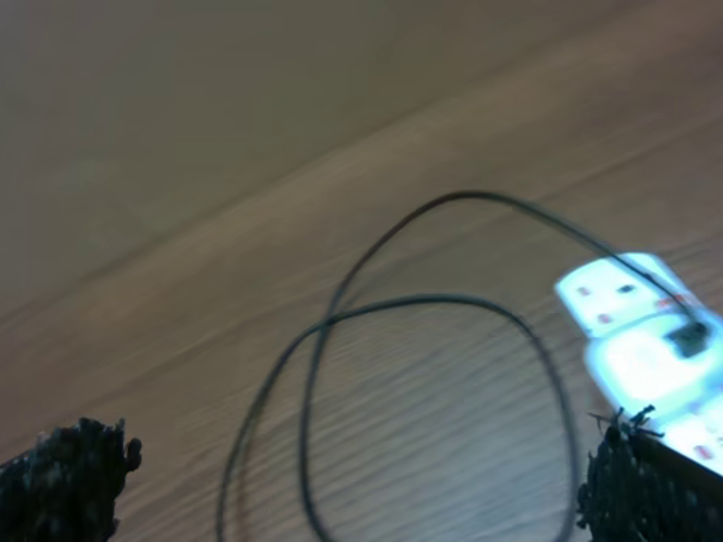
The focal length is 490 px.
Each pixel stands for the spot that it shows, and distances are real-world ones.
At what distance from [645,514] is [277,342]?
35.4 centimetres

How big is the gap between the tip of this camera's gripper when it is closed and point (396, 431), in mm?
256

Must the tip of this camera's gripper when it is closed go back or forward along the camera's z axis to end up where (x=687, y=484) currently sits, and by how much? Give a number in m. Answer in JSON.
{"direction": "back", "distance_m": 0.025}

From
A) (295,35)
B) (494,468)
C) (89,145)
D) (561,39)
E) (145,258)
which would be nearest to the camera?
(494,468)

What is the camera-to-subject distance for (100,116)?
0.43 meters

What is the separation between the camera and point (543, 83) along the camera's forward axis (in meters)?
0.46

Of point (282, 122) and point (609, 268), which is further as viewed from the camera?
point (282, 122)

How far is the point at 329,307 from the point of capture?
16.24 inches

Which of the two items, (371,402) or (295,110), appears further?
(295,110)

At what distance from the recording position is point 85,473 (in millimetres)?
82

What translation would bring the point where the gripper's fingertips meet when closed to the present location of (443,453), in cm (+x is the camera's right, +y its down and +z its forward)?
(5.4, 8.5, 22.4)

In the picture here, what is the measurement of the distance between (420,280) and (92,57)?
1.051 feet

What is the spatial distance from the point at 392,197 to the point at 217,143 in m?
0.18

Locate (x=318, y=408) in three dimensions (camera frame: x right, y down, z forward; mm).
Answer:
(-32, 104, 368)

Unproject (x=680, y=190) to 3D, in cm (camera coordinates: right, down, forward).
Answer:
(23.4, -5.9, 35.5)

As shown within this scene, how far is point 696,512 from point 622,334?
21.5cm

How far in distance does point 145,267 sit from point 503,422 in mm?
403

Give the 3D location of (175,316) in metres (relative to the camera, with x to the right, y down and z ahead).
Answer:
(-0.180, 0.045, 0.474)

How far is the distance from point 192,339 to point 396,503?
0.24m

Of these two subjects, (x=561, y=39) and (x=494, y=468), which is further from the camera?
(x=561, y=39)

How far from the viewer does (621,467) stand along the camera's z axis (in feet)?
0.28

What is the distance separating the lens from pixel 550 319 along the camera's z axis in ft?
1.11

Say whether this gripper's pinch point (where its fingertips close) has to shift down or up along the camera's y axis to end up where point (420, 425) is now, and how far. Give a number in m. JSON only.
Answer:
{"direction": "down", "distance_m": 0.071}

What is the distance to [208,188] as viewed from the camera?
0.52 meters

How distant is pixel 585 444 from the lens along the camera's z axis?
0.29 meters

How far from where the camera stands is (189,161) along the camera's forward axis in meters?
0.49

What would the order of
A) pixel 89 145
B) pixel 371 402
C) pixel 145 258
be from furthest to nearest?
pixel 145 258, pixel 89 145, pixel 371 402
